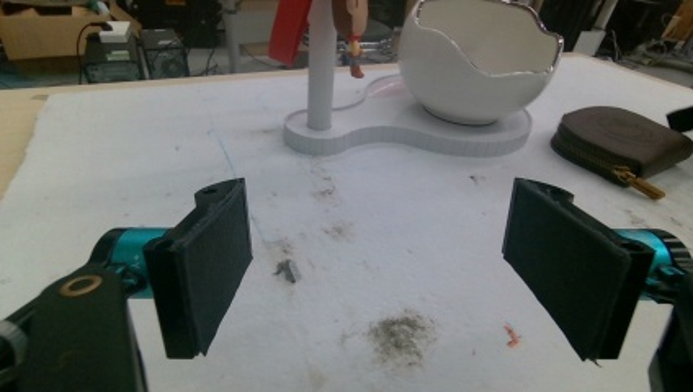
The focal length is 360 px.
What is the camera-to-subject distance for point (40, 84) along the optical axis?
176.7cm

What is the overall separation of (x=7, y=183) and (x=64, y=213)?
0.079m

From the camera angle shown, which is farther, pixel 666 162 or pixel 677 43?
pixel 677 43

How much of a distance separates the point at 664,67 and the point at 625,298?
447.6cm

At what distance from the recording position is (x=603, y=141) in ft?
0.991

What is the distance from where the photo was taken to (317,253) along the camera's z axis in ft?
0.658

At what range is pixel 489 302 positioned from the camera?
184 mm

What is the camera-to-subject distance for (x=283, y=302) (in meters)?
0.173

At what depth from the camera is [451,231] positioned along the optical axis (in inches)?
8.91

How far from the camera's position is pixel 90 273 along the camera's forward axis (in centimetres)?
6.6

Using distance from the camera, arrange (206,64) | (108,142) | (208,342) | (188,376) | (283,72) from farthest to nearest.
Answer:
(206,64)
(283,72)
(108,142)
(188,376)
(208,342)

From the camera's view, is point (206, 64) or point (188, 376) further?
point (206, 64)

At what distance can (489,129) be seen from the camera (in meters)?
0.320

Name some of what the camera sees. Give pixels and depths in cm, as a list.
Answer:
- stained white desk (409, 237): 21.8 cm

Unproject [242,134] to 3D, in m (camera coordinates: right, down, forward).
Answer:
(-0.088, -0.052, 0.301)

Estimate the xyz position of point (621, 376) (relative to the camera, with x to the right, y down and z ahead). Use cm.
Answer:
(12.4, 8.1, 15.9)

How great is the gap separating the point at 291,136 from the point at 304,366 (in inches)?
7.24

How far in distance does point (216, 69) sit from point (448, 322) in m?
2.221
